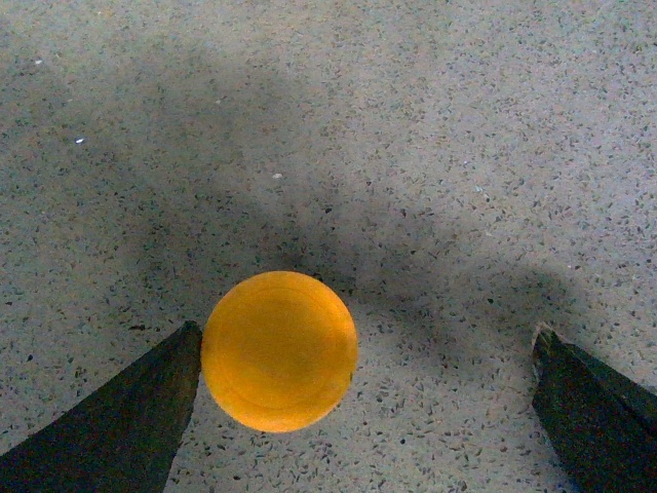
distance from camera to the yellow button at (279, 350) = 9.6 cm.
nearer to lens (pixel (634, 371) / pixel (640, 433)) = Pixel (640, 433).
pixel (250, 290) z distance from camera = 10.2 cm.
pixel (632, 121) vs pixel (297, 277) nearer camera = Pixel (297, 277).
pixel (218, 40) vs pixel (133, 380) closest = Pixel (133, 380).
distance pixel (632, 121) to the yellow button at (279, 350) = 21.8 cm.
